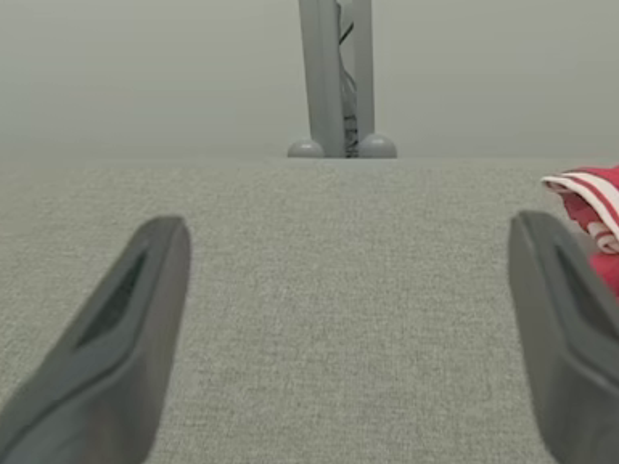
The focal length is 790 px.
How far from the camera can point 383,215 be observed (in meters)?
0.437

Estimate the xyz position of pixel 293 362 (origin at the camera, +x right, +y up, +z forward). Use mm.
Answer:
(-7, -54, 334)

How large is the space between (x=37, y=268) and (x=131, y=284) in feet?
1.096

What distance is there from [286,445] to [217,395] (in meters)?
0.039

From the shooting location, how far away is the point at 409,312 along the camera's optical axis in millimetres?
358

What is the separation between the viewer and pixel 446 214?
0.435 meters

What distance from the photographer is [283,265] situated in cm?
39.5

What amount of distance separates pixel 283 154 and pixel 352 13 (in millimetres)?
167

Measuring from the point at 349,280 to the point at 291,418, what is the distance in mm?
90

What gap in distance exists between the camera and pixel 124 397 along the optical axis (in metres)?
0.082

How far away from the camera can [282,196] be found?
18.12 inches

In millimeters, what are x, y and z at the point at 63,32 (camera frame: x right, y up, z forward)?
(-246, 199, 784)

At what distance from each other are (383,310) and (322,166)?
0.161 m

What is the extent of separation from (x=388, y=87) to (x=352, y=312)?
466 millimetres

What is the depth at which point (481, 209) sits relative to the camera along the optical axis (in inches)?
17.17

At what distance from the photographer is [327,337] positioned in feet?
1.133

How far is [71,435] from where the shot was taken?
2.94 inches

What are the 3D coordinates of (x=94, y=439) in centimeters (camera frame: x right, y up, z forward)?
(-2.0, -1.9, 7.7)
